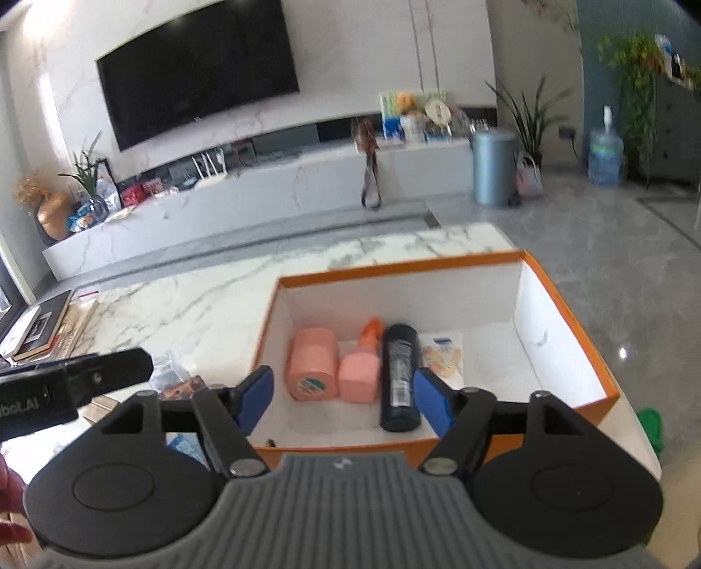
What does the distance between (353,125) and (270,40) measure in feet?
2.468

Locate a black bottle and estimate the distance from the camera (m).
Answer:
(399, 376), 0.344 m

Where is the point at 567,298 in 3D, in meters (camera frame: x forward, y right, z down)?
(0.995, 0.802, 0.014)

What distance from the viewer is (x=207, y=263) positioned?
5.318 feet

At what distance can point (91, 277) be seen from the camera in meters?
1.853

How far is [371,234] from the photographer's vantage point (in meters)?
1.570

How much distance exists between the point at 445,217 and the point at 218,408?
1.677 m

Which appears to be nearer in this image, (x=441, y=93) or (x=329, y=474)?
(x=329, y=474)

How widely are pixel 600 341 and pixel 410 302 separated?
86.3 centimetres

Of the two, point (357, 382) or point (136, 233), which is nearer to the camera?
point (357, 382)

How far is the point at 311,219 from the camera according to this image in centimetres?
180.9

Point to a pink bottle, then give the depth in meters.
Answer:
[362, 374], 0.342 meters

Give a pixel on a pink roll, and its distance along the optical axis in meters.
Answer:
(312, 370), 0.342 meters

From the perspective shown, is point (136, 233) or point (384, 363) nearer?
point (384, 363)

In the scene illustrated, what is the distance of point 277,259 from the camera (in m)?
0.659

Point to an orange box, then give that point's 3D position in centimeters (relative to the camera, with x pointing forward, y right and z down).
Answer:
[555,343], at (29.2, 22.0, 5.1)

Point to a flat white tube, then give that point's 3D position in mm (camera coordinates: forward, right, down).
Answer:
(443,354), at (373, 115, 71)

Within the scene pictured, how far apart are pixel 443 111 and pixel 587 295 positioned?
52.80 inches

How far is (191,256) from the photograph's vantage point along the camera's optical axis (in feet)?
5.708

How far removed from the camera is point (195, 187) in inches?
68.23

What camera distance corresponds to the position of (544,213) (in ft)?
4.972

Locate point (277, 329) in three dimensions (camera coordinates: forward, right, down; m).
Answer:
(0.343, -0.073, 0.037)
